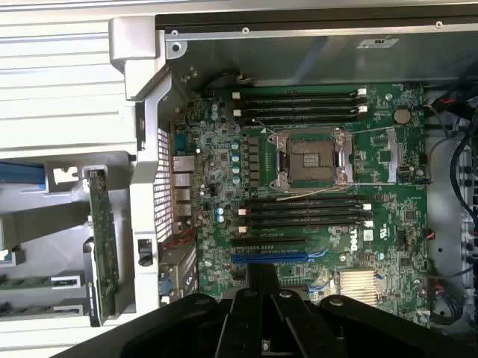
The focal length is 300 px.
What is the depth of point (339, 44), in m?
0.242
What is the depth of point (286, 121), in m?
0.354
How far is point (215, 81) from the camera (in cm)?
32.9
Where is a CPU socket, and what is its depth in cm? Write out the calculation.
Pixel: (311, 156)
Opposite edges: (276, 161), (347, 159)
Apparent size = √((347 - 276)² + (161 - 159)²) = 71 px
True size ≈ 8.4 cm
Distance = focal length · true size / apparent size = 300 · 8.4 / 71 = 35.5 cm
